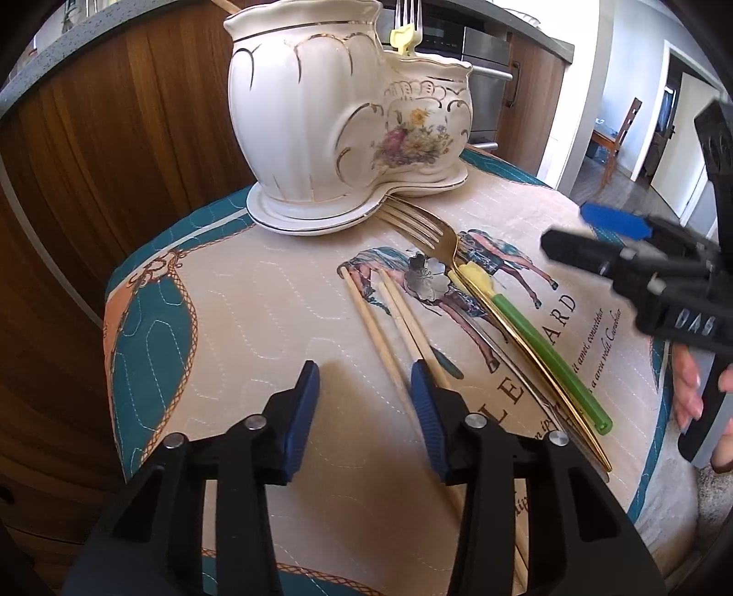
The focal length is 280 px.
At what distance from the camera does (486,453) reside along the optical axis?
2.45 inches

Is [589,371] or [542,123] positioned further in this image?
[542,123]

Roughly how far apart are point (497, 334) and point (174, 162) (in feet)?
1.465

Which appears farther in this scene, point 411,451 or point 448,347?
point 448,347

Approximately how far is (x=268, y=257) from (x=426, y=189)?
0.406ft

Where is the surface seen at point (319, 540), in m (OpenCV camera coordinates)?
(-0.017, 0.095, 0.081)

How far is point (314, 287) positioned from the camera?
0.161 metres

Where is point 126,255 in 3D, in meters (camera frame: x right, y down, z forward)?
(-0.395, -0.076, 0.343)

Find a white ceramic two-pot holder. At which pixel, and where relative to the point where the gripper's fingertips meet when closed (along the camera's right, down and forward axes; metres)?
(347,123), offset (-0.007, -0.121, -0.013)

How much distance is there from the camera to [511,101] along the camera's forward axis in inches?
22.55

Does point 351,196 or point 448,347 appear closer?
point 448,347

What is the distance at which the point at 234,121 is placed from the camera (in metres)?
0.119

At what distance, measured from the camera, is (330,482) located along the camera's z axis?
98 millimetres

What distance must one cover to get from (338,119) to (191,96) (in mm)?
327

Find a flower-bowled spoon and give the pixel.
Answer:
(425,279)

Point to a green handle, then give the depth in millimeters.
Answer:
(526, 330), 140 millimeters

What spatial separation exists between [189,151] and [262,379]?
0.378 meters

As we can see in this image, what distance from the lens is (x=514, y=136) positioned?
70.3 cm

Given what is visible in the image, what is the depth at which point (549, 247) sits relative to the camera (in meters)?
0.119

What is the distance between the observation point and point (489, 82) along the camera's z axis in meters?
0.493

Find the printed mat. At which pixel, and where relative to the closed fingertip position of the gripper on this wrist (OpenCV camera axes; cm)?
(257, 302), offset (-6.0, -3.4, 2.3)
